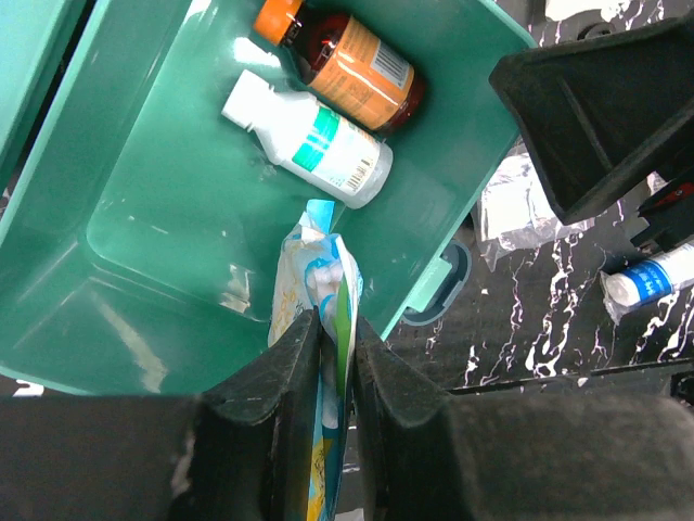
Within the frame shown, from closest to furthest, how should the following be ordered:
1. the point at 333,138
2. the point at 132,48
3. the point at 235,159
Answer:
the point at 132,48, the point at 333,138, the point at 235,159

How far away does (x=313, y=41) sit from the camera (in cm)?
22.2

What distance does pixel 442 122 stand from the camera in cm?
22.8

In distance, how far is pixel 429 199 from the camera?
0.210 m

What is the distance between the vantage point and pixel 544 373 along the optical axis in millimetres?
410

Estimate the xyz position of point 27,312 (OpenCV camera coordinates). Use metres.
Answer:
(-0.140, 0.022, 0.189)

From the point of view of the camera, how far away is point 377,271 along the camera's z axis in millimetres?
218

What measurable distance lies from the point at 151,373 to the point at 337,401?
0.425 ft

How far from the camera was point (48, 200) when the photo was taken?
182 mm

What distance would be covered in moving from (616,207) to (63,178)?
40.1 centimetres

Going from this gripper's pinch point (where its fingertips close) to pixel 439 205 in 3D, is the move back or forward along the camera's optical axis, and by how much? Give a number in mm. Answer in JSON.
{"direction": "forward", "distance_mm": 51}

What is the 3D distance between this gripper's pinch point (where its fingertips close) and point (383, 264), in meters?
0.075

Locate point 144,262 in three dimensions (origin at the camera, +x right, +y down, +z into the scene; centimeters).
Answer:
(-12.6, -0.1, 27.6)

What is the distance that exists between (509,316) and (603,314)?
0.349 ft

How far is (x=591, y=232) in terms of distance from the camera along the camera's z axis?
364mm

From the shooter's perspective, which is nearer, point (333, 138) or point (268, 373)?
point (268, 373)

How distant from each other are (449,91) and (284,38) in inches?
3.63

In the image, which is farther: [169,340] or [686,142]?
[169,340]

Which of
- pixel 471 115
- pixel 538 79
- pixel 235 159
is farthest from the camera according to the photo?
pixel 235 159

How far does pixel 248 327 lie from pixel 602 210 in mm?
227

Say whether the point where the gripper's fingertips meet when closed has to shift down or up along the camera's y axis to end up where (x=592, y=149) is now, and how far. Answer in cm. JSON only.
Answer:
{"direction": "up", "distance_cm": 5.7}

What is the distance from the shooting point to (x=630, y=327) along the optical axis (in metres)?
0.418

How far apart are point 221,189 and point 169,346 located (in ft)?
0.335

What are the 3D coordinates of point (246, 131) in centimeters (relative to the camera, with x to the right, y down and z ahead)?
(-5.7, -8.1, 26.2)

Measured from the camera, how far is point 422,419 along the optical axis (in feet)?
0.133

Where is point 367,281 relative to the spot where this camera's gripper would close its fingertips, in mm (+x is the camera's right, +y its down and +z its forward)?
(16, -9, 74)

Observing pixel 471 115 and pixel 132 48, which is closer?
pixel 132 48
